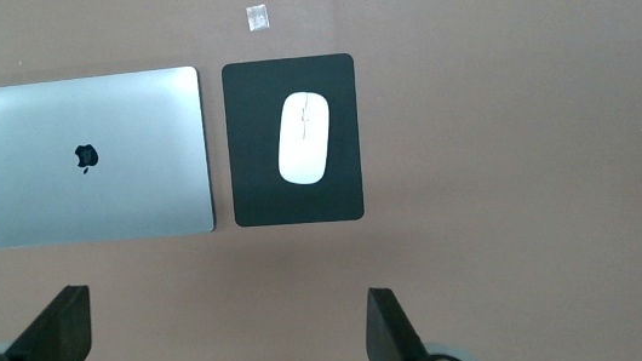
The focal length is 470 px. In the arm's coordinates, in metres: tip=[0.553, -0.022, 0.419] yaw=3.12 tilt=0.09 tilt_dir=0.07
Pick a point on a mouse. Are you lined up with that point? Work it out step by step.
Mouse: at (304, 138)
Spot straight below the gripper: (283, 138)
Gap right in the picture ~ 0.026 m
Gap up in the picture ~ 0.000 m
Picture right, in the arm's axes = (cos(yaw), sin(yaw)) = (cos(3.12), sin(3.12)) = (-1.000, 0.022)
Picture up, in the arm's axes = (-sin(yaw), cos(yaw)) = (-0.022, -1.000)
Move = gap right * picture right + gap up * picture up = 0.026 * (-1.000, 0.022) + 0.000 * (-0.022, -1.000) = (-0.026, 0.001) m
New position = tip + move = (0.553, -0.022) + (-0.026, 0.001) = (0.527, -0.021) m
Distance to move = sqrt((-0.026)**2 + 0.001**2) = 0.026 m
Lined up (within 0.02 m)? 0.026 >= 0.02, so no
